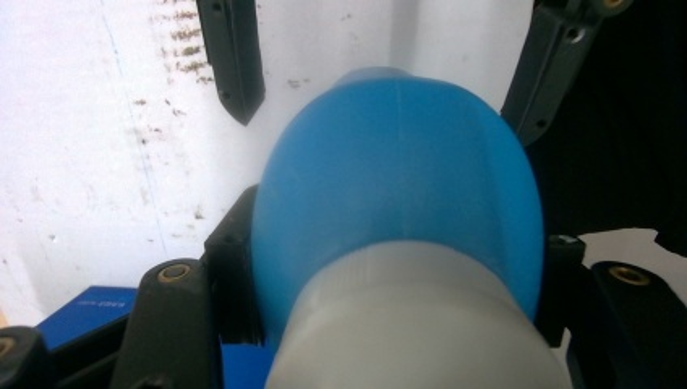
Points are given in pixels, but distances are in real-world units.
What distance is there between pixel (219,28) and pixel (650,312)? Tell me briefly.
Around 13.0 centimetres.

How far is pixel (281,201) from where the picture was taken? Tell me briefly.
Looks like 7.6 centimetres.

does pixel (650,312) sit closer to the lens than pixel (47,281) does
yes

If I drew a straight line from pixel (47,281) to pixel (281,201), how long would it be? Tell me briefly.
Around 41.1 centimetres, point to point.

what depth is pixel (608,313) at
Tell me briefly.
Approximately 6.4 centimetres.

Please report the distance between the lens and pixel (219,28). Tell me briefly.
11.2 centimetres, roughly.

Find the distance between pixel (637,109) and the camera. Tell me briefly.
Somewhere near 32.0 centimetres.

